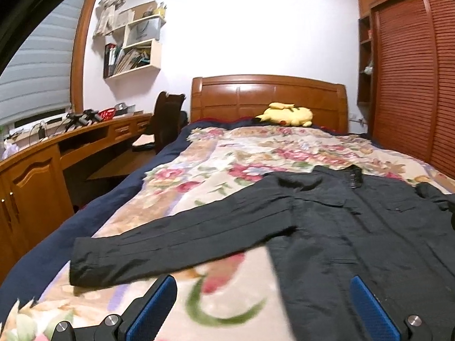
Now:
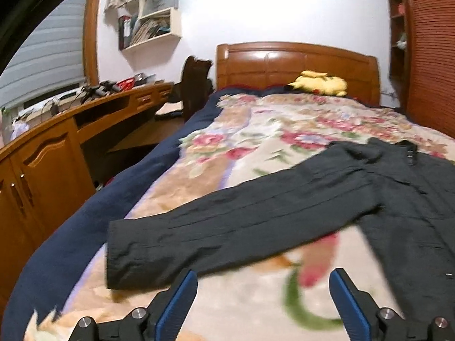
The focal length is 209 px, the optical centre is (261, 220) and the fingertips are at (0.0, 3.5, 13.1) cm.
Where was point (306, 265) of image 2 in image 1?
[210, 276]
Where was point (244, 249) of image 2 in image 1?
[164, 262]
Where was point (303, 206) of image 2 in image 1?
[220, 230]
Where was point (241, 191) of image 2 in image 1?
[176, 219]
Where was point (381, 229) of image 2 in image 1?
[287, 248]
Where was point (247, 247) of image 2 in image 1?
[167, 261]
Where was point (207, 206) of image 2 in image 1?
[148, 231]
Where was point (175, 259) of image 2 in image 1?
[116, 266]
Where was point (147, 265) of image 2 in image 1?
[97, 269]
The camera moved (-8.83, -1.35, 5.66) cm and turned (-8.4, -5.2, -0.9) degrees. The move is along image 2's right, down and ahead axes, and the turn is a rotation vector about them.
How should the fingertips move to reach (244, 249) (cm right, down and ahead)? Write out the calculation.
Match in image 1: (164, 262)
Lens distortion: too large to triangulate
Estimated depth ≈ 21.3 cm
Right of the camera = (x - centre x) · depth / focal length = (244 - 261) · 21.3 / 209 = -1.7 cm
Down from the camera = (y - centre y) · depth / focal length = (249 - 220) · 21.3 / 209 = 3.0 cm
From the fingertips = (right, down, depth) - fingertips = (-1.7, 3.0, 21.3) - (0.0, 3.5, 13.1) = (-1.7, -0.5, 8.2) cm
Between the fingers? no
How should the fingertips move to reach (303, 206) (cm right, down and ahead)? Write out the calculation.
Match in image 1: (220, 230)
Lens distortion: small
Without the rotation = (220, 230) rotated by (8.4, 5.2, 0.9) degrees = (239, 199)
Parallax in x = 239 - 303 = -64 px
Pixels from centre = 239 - 261 = -22 px
Depth = (focal length · move right - pixels from centre · move ahead) / parallax = (209 · (-8.83) - (-22) · 5.66) / (-64) = (-1845.47 - (-124.52)) / (-64) = -1720.95 / (-64) = 26.9 cm
Right of the camera = (x - centre x) · depth / focal length = (303 - 261) · 26.9 / 209 = 5.4 cm
Down from the camera = (y - centre y) · depth / focal length = (206 - 220) · 26.9 / 209 = -1.8 cm
From the fingertips = (right, down, depth) - fingertips = (5.4, -1.8, 26.9) - (0.0, 3.5, 13.1) = (5.4, -5.3, 13.8) cm
Between the fingers? no
